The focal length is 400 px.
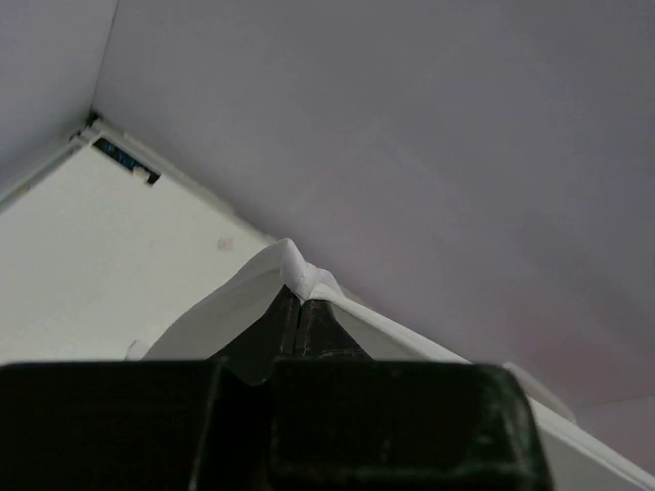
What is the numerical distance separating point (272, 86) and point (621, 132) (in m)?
0.46

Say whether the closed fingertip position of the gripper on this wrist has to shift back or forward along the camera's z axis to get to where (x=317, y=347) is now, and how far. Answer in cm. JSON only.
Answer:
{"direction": "back", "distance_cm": 6.2}

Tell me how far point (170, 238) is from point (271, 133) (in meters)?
0.23

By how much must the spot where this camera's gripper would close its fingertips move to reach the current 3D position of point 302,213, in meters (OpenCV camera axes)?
(-0.026, -0.082, 0.576)

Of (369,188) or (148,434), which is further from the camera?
(369,188)

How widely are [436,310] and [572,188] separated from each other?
347 millimetres

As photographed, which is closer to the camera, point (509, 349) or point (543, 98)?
point (543, 98)

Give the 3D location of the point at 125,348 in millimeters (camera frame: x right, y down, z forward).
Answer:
(-257, 131, 527)

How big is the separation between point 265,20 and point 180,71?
16.0 centimetres

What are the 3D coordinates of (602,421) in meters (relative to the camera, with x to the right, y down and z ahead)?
(0.624, 0.381, 0.877)

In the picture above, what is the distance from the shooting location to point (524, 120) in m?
0.52

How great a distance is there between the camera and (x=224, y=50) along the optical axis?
0.55 metres

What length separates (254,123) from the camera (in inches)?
24.51

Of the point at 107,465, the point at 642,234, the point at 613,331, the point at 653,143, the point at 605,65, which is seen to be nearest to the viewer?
the point at 107,465

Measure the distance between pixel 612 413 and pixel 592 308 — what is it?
344 millimetres

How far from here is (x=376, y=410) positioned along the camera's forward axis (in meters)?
0.03

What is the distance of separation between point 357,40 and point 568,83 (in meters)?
0.26

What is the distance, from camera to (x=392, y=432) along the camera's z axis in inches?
1.22

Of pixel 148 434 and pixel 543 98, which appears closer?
pixel 148 434

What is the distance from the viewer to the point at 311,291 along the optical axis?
133 millimetres

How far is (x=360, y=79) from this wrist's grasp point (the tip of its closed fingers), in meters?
0.46

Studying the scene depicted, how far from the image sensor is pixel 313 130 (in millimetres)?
605

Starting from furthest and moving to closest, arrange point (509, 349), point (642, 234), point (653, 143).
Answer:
point (509, 349) → point (642, 234) → point (653, 143)

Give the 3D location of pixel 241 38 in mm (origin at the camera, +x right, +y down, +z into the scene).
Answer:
(-106, -284, 537)

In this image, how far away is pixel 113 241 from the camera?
58.5cm

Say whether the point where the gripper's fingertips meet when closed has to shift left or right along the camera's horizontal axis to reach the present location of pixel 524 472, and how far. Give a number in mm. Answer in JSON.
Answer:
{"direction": "right", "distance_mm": 20}

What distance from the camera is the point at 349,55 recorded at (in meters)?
0.52
